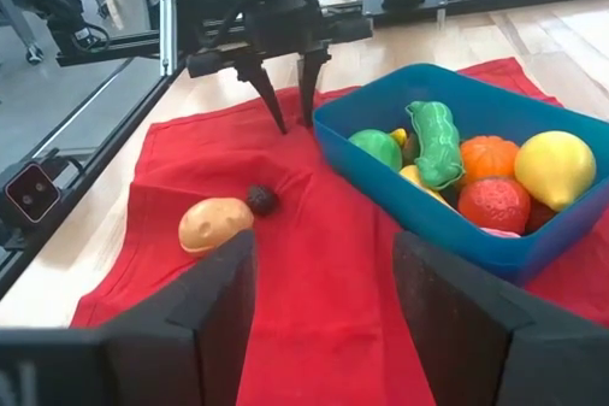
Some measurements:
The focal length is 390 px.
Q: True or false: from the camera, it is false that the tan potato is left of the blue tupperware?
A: false
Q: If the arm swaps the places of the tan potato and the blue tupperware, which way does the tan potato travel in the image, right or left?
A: right
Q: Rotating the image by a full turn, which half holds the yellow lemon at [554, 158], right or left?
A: right
